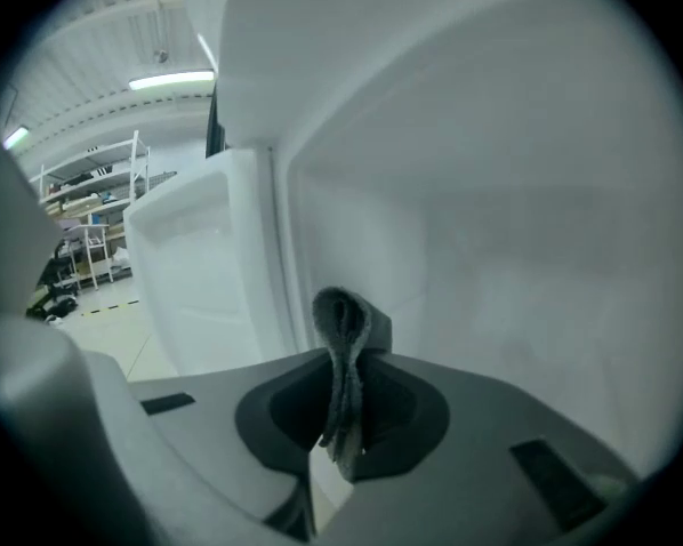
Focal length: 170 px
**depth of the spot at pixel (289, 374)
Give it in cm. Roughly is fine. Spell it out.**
Seven centimetres

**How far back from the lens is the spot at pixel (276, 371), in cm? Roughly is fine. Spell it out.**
Seven centimetres

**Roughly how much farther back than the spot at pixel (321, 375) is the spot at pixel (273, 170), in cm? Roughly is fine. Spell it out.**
Four centimetres

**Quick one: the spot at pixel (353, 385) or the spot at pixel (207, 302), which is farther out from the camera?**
The spot at pixel (207, 302)

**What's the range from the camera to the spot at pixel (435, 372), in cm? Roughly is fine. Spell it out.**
Six centimetres

